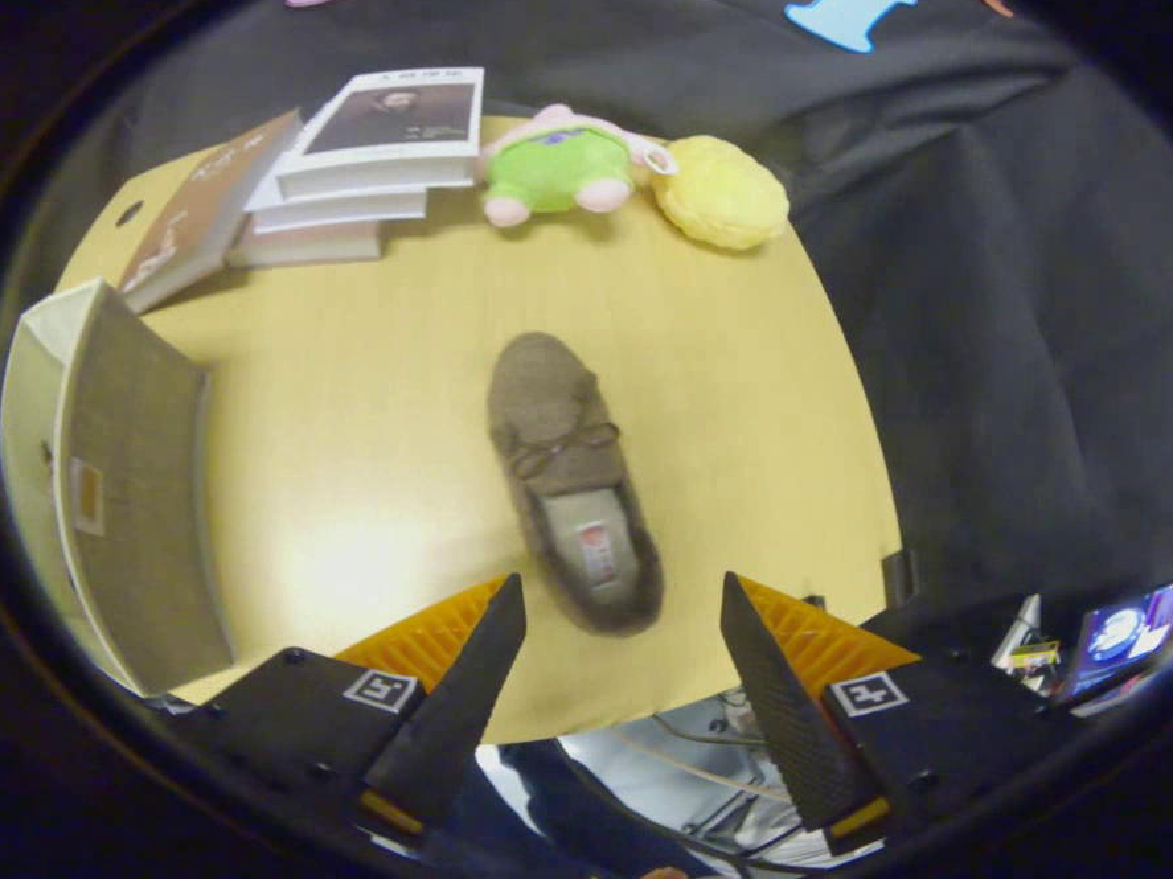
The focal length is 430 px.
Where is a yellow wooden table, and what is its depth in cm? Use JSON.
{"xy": [340, 456], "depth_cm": 26.2}
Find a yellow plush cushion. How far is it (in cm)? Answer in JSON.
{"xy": [722, 192], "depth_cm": 41.0}
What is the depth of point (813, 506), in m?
0.399
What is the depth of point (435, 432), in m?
0.297
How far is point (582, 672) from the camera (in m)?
0.266
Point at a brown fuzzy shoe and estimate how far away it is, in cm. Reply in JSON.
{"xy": [573, 476], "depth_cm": 24.4}
